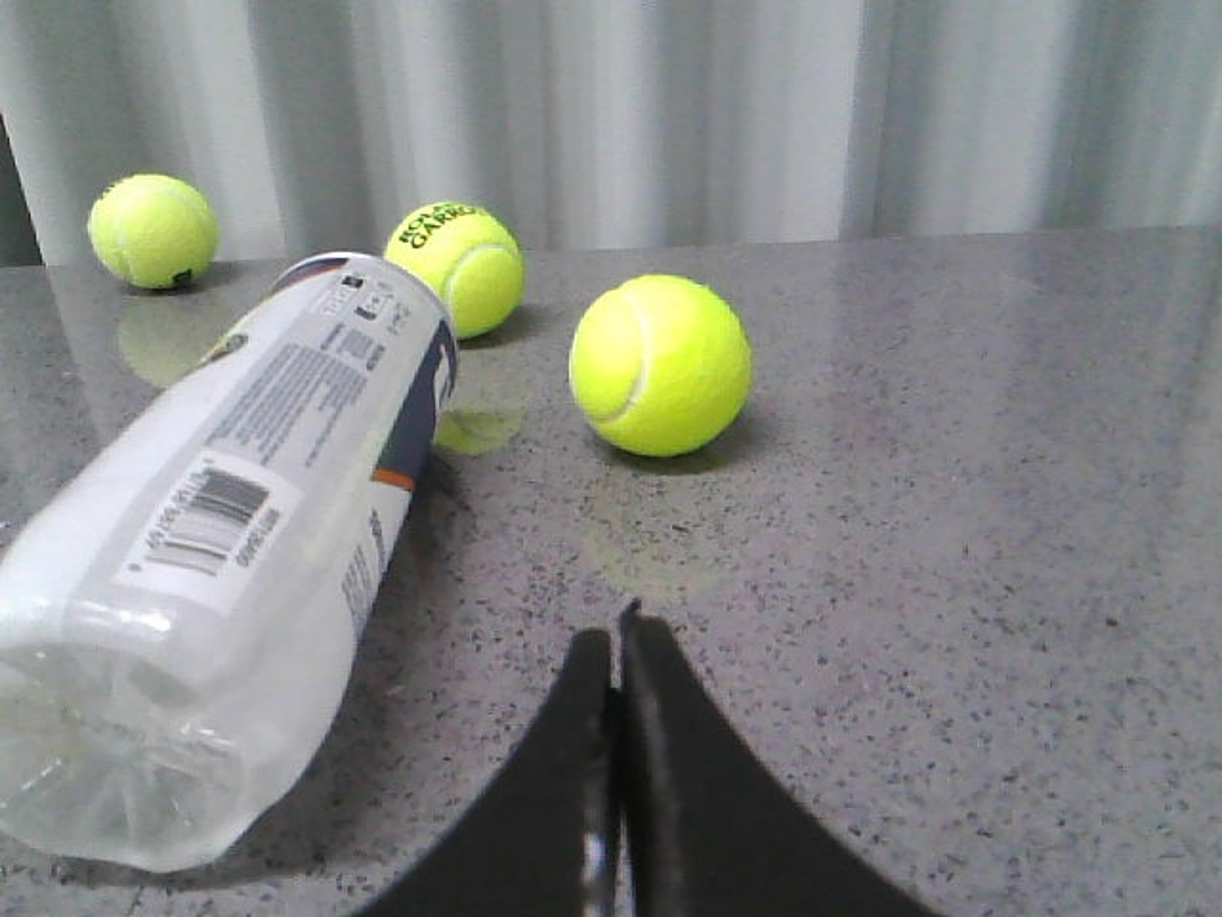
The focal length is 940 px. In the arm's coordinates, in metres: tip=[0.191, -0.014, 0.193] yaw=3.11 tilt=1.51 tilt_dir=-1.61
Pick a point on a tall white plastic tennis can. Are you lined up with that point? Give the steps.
Tall white plastic tennis can: pixel (249, 518)
Where the gripper would land, going straight down: below the image
Gap right in the image ≈ -0.078 m
Gap up in the image ≈ 0.079 m
Image right, in the arm's axes = (cos(yaw), sin(yaw)) = (cos(3.11), sin(3.11)) = (-1.000, 0.032)
Image up, in the arm's axes = (-sin(yaw), cos(yaw)) = (-0.032, -1.000)
Move = gap right × image right + gap up × image up = -0.078 × (-1.000, 0.032) + 0.079 × (-0.032, -1.000) = (0.075, -0.081) m
Target = tip + move = (0.191, -0.014) + (0.075, -0.081) = (0.266, -0.095) m
Length of the move = √(0.075² + (-0.081)²) = 0.110 m
Lined up (within 0.02 m)? 0.110 ≥ 0.02, so no
